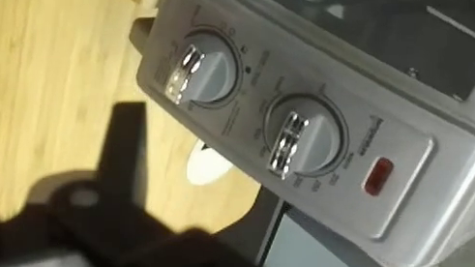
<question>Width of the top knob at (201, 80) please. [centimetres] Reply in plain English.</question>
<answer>To fit around the top knob at (201, 80), the fingers should spread 3.1 cm.</answer>
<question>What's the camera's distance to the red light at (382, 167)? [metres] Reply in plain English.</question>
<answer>The range from the camera to the red light at (382, 167) is 0.320 m.</answer>
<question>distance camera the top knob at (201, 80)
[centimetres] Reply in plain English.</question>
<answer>Seen from the camera, the top knob at (201, 80) lies at a depth of 35.8 cm.</answer>
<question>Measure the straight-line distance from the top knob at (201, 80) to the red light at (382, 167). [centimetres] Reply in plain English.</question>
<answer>The actual distance between the top knob at (201, 80) and the red light at (382, 167) is close to 9.8 cm.</answer>
